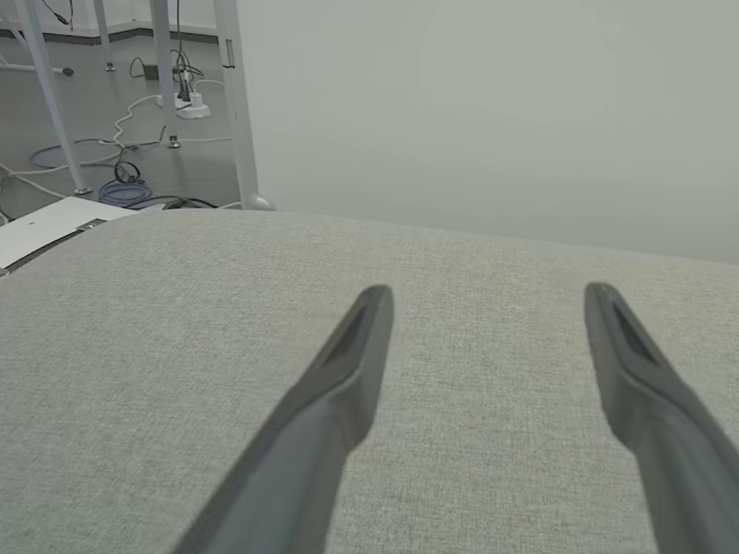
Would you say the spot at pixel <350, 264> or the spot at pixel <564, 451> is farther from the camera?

the spot at pixel <350, 264>

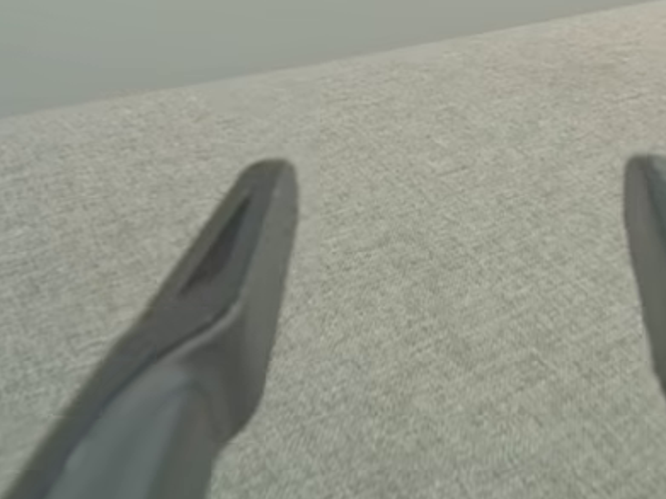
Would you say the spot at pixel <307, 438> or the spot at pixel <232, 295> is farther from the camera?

the spot at pixel <307, 438>

